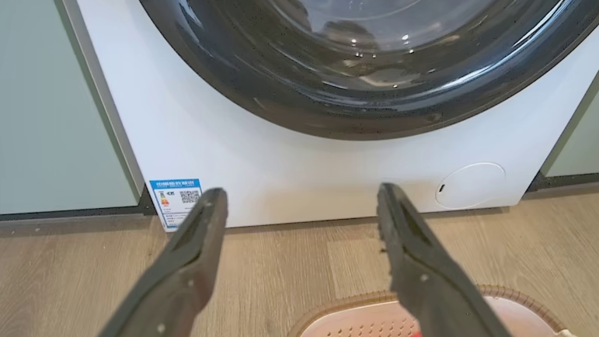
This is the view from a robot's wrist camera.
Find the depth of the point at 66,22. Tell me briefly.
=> Close to 37.2 cm.
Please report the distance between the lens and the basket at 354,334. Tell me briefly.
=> Maybe 43.2 cm.
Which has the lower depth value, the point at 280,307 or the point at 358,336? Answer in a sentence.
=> The nearer one is the point at 358,336.
